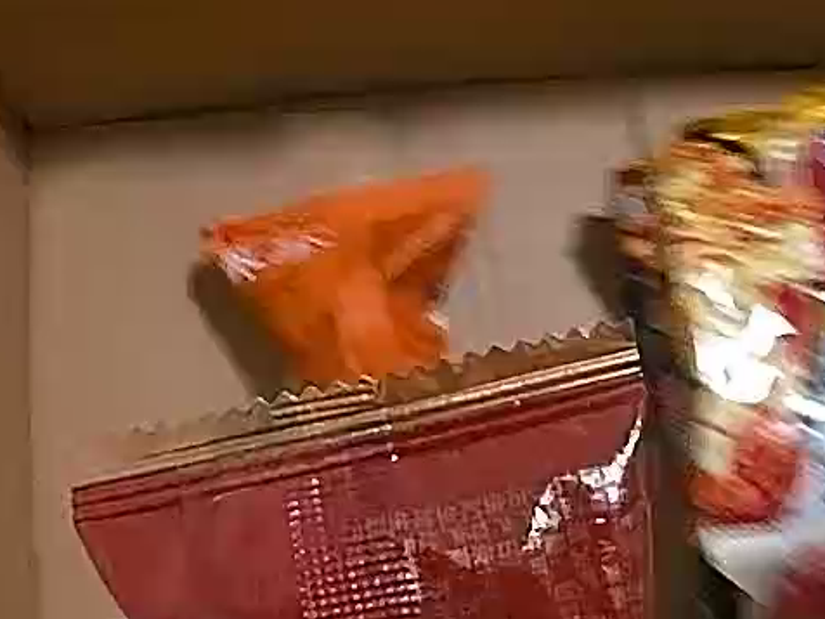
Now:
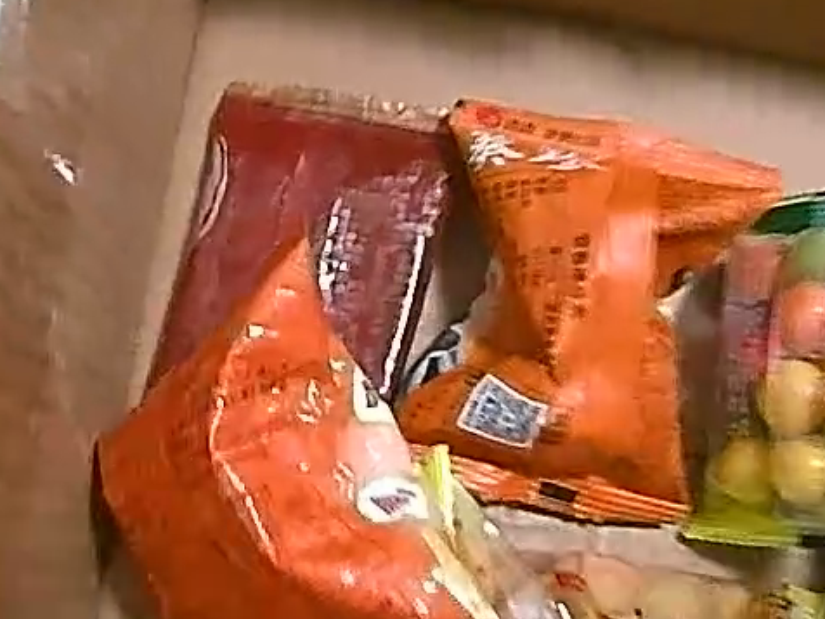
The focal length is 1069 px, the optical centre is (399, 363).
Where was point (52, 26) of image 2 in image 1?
out of view
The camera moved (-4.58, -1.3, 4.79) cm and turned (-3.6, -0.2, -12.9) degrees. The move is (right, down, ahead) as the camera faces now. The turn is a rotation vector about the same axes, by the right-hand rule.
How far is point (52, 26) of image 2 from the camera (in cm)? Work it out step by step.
Match in image 1: out of view, so can't triangulate
Depth by eye ~ 18.4 cm
